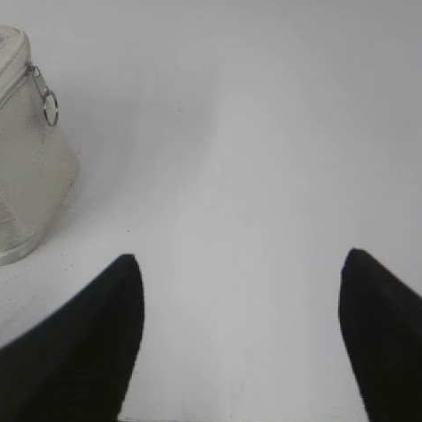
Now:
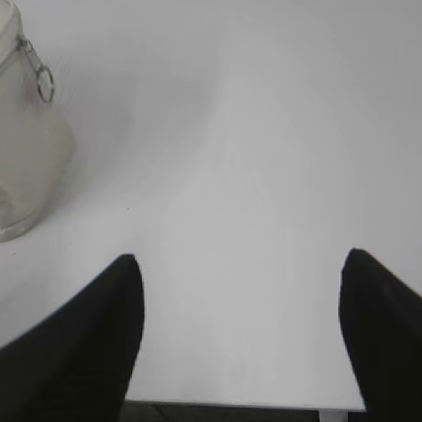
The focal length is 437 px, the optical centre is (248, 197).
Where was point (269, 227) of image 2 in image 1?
[269, 246]
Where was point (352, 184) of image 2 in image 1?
[349, 203]
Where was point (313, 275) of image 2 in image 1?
[313, 292]
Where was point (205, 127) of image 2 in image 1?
[205, 150]
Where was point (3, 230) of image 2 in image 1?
[6, 252]
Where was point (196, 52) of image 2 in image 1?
[196, 79]
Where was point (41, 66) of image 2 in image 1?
[47, 91]
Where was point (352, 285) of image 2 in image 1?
on the gripper
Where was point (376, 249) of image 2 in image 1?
hidden
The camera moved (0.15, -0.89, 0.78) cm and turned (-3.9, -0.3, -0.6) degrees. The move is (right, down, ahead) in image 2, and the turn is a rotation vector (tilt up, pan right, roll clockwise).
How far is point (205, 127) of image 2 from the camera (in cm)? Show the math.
Same point in image 1: (205, 150)
Lens distortion: small
With the camera's turn undone = (205, 150) rotated by (3.9, 0.3, 0.6) degrees = (208, 119)
Parallax in y = 119 - 127 = -8 px, too small to triangulate
Depth ≈ 44.2 cm
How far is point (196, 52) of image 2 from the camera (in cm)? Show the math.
Same point in image 1: (196, 79)
Lens distortion: small
With the camera's turn undone = (196, 79) rotated by (3.9, 0.3, 0.6) degrees = (199, 46)
Parallax in y = 46 - 52 = -6 px, too small to triangulate
Depth ≈ 50.3 cm
